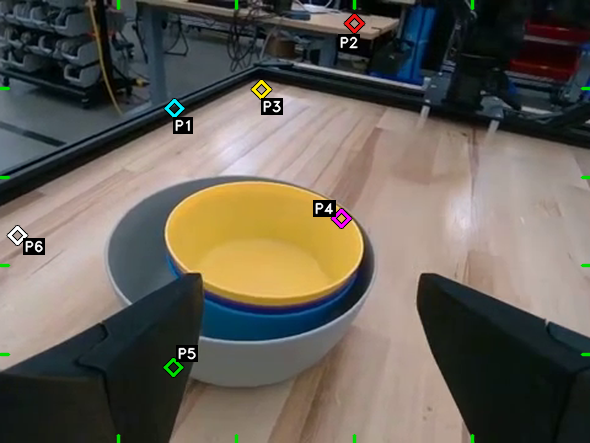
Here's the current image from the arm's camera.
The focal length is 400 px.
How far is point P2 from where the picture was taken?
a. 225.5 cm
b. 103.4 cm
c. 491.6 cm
a
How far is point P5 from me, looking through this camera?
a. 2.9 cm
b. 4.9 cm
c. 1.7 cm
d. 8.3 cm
d
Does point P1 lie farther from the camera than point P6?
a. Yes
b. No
a
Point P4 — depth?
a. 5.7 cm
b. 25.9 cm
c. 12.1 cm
b
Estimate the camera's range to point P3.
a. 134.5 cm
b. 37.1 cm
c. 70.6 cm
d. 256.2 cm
c
